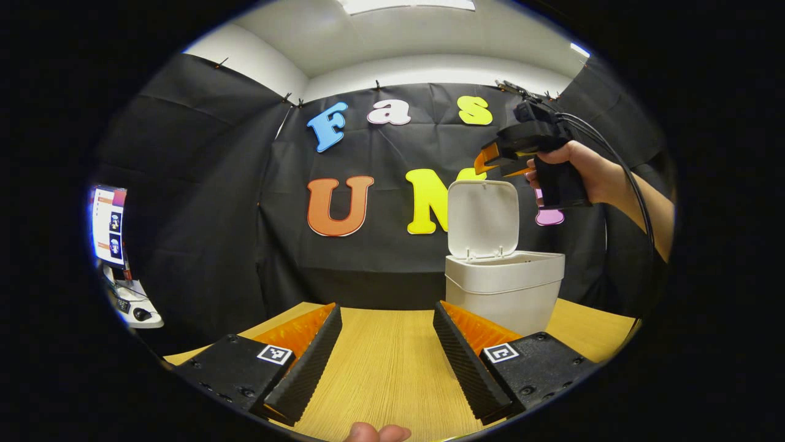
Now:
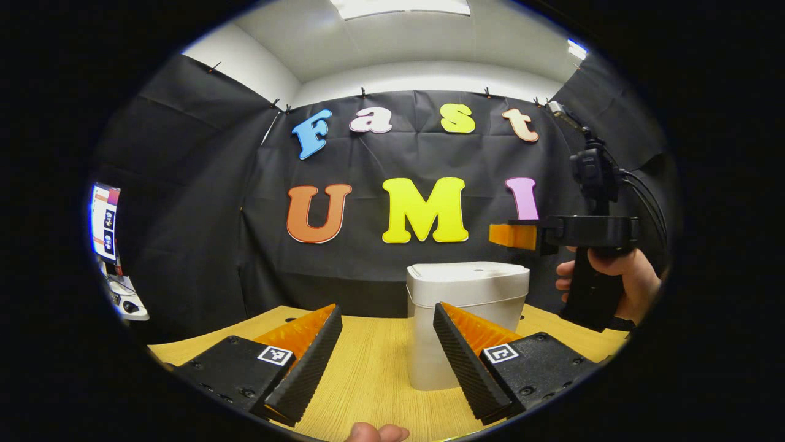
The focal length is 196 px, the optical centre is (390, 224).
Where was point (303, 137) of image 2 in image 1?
[319, 130]
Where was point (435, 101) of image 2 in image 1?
[451, 94]
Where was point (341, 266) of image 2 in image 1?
[366, 259]
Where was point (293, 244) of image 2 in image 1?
[315, 238]
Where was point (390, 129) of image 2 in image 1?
[409, 120]
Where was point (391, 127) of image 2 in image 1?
[410, 119]
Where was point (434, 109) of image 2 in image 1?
[451, 101]
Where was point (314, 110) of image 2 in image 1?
[328, 103]
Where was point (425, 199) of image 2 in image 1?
[449, 189]
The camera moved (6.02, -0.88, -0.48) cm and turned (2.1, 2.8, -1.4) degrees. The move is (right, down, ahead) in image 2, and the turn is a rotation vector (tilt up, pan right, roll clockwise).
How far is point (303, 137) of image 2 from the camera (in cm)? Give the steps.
In image 1: (319, 130)
Lens distortion: too large to triangulate
Depth by eye: about 82.6 cm
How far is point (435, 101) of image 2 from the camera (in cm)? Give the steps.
In image 1: (451, 94)
Lens distortion: too large to triangulate
Depth by eye: about 79.5 cm
